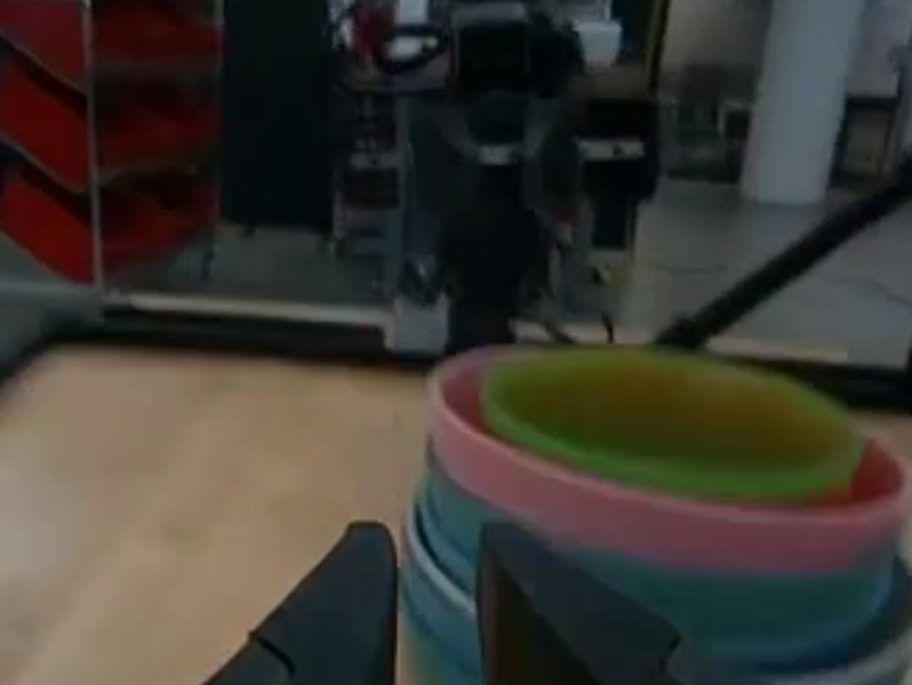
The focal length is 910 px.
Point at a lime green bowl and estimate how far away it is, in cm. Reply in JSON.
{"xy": [675, 423], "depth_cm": 33.8}
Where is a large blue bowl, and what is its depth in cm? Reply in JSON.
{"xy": [767, 619], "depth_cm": 24.9}
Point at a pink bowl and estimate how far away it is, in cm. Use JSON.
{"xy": [639, 524], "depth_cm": 23.8}
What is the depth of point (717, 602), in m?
0.24
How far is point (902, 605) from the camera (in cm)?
27.7
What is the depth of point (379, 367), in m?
0.77
